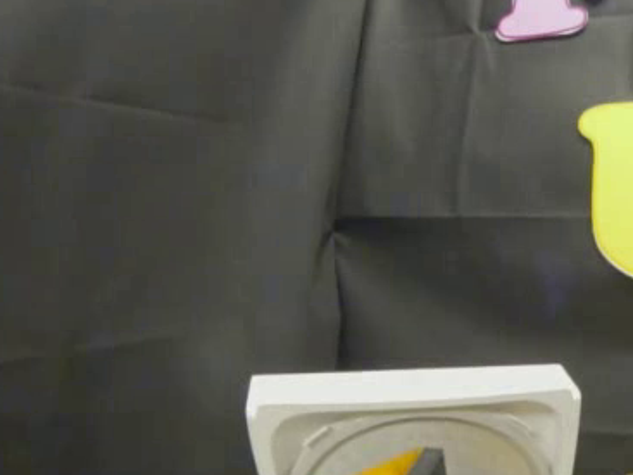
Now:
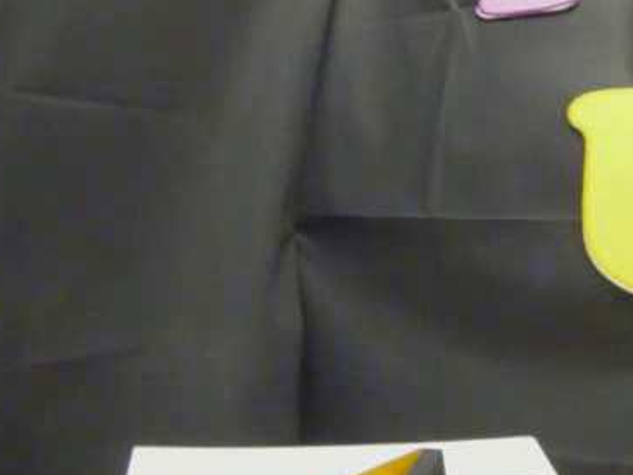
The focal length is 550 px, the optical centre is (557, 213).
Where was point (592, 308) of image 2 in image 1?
[600, 293]
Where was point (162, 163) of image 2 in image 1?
[216, 166]
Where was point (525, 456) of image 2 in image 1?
[555, 378]
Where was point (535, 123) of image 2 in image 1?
[549, 133]
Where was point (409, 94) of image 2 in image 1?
[437, 107]
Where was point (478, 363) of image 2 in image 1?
[500, 344]
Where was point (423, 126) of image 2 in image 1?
[450, 137]
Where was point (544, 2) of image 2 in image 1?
[555, 27]
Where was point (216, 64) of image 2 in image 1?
[262, 79]
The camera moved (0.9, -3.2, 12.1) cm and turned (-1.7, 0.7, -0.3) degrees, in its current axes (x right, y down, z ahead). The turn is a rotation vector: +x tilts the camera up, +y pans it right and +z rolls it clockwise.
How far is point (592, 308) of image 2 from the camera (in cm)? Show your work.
In image 1: (600, 293)
Lens distortion: too large to triangulate
Estimated depth ≈ 76.9 cm
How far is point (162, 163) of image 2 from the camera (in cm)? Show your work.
In image 1: (216, 166)
Lens distortion: too large to triangulate
Estimated depth ≈ 69.9 cm
